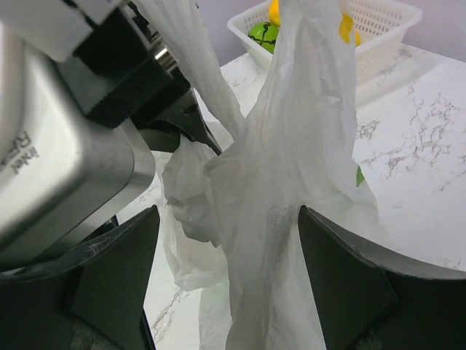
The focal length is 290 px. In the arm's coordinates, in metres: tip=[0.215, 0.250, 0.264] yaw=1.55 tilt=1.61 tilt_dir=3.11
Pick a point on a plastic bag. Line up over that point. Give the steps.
Plastic bag: pixel (246, 222)
Spot straight below the gripper: (284, 335)
Gap right in the picture ≈ 0.009 m (measured parallel to the ground, though from here the point appears left of the landing spot)
Gap up in the picture ≈ -0.005 m (measured parallel to the ground, though from here the point appears above the landing spot)
Picture right, in the arm's axes = (cos(yaw), sin(yaw)) = (cos(1.55), sin(1.55)) = (0.021, 1.000)
Picture up, in the arm's axes = (-sin(yaw), cos(yaw)) = (-1.000, 0.021)
Move = gap right · picture right + gap up · picture up = 0.009 · (0.021, 1.000) + (-0.005) · (-1.000, 0.021) = (0.005, 0.009) m
New position = tip + move = (0.215, 0.250) + (0.005, 0.009) = (0.220, 0.259) m
Length of the move = √(0.005² + 0.009²) = 0.010 m
Lined up already (within 0.02 m)? 0.010 < 0.02, so yes
